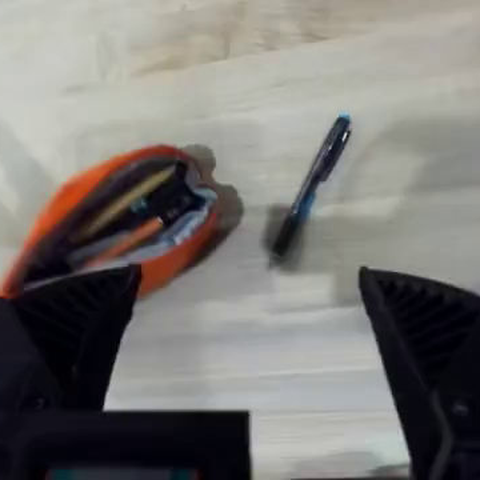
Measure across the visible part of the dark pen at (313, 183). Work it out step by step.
True size ≈ 13.9 cm
Edges: (272, 261), (349, 116)
Apparent size = √((349 - 272)² + (261 - 116)²) = 164 px
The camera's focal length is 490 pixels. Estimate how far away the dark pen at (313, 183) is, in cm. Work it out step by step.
Depth = focal length · true size / apparent size = 490 · 13.9 / 164 = 41.5 cm
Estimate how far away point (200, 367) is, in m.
0.458
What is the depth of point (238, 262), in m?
0.439
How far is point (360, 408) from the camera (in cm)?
42.9
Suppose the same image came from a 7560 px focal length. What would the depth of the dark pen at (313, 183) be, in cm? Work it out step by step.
Depth = focal length · true size / apparent size = 7560 · 13.9 / 164 = 640.8 cm
